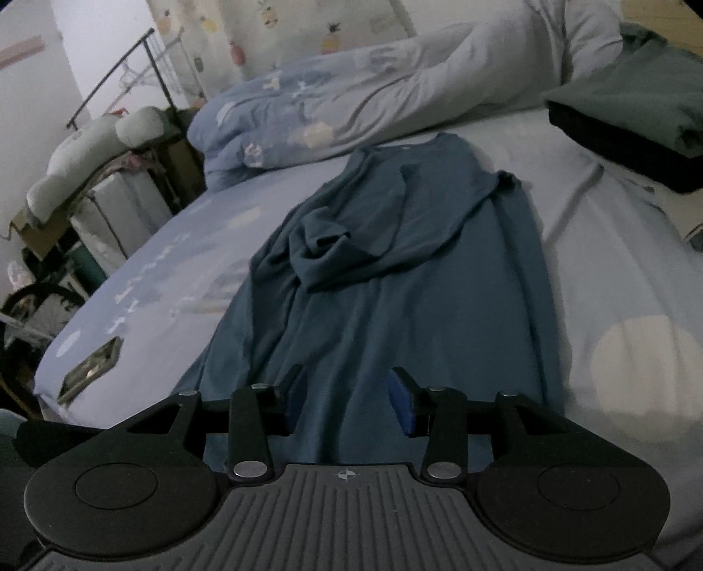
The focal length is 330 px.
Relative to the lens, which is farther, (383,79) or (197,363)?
(383,79)

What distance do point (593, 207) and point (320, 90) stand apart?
81.6 centimetres

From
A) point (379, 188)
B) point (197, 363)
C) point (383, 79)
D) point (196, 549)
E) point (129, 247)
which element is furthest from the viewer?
point (129, 247)

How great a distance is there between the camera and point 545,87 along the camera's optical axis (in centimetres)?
61.0

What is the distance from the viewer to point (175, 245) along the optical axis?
2.322ft

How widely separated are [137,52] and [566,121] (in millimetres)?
1986

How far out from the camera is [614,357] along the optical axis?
0.158 meters

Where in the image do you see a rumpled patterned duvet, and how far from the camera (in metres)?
(351,96), 0.730 metres

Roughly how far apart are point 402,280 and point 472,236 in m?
0.080

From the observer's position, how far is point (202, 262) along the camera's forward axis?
52.4cm

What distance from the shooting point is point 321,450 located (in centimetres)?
17.8

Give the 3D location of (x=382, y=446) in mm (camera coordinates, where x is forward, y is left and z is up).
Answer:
(171, -16, -85)

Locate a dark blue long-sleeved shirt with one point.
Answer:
(395, 286)

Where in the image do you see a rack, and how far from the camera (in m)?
(151, 57), 1.060 m

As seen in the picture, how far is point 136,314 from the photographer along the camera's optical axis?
0.475 metres

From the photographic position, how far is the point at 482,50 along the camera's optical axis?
556 mm

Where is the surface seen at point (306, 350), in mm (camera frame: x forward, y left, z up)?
(250, 36, -43)

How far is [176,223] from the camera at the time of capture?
2.997ft

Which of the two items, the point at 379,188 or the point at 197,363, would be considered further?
the point at 379,188

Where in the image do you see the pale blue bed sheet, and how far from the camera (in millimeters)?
[175, 272], 548 millimeters

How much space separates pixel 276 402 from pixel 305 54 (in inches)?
58.28
